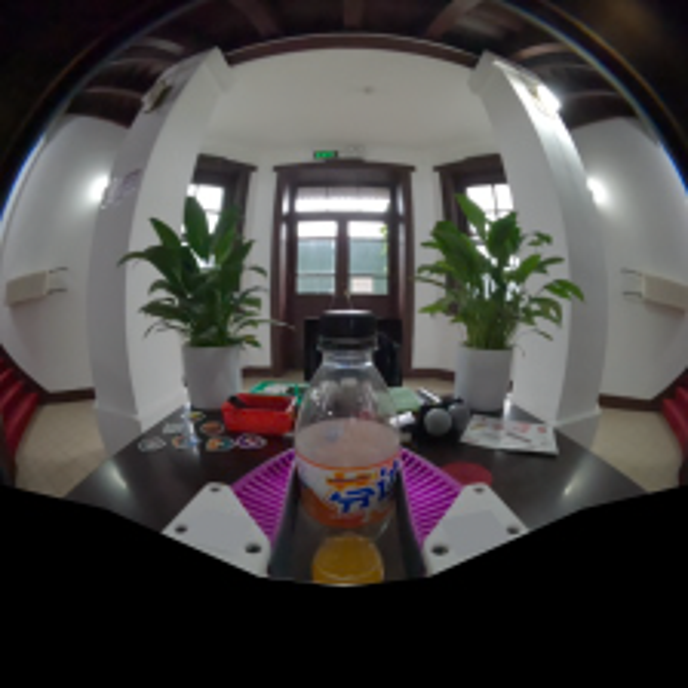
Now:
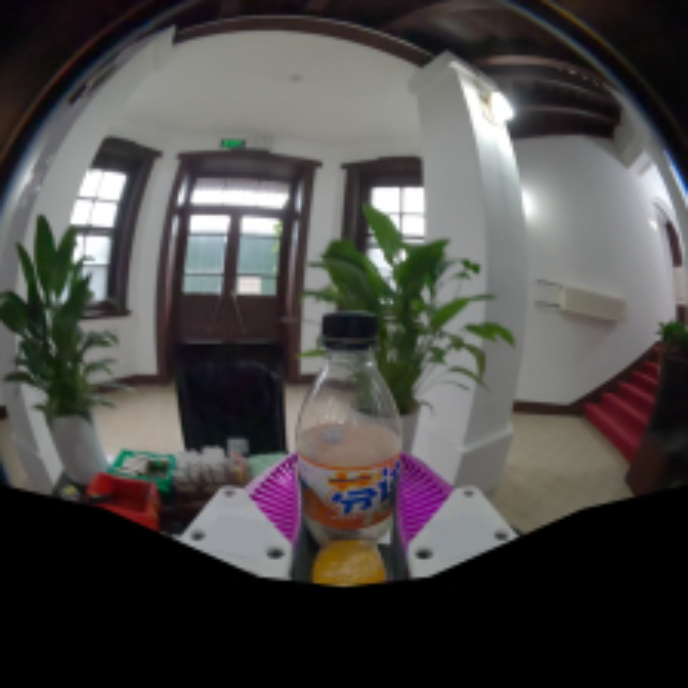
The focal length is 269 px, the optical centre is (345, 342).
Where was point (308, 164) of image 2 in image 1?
[402, 169]
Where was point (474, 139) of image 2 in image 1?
[536, 132]
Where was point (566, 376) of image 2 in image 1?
[649, 369]
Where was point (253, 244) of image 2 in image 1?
[362, 247]
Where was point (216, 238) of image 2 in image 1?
[325, 242]
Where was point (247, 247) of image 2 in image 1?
[356, 250]
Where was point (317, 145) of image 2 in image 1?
[407, 151]
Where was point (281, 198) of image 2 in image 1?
[382, 202]
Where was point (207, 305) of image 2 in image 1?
[321, 304]
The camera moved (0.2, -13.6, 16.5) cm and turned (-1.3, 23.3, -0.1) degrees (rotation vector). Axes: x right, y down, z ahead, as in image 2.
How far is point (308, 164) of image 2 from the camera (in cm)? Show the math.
Match in image 1: (402, 169)
Lens distortion: too large to triangulate
Depth ≈ 286.8 cm
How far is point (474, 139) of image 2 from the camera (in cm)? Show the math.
Match in image 1: (536, 132)
Lens distortion: too large to triangulate
Depth ≈ 96.2 cm
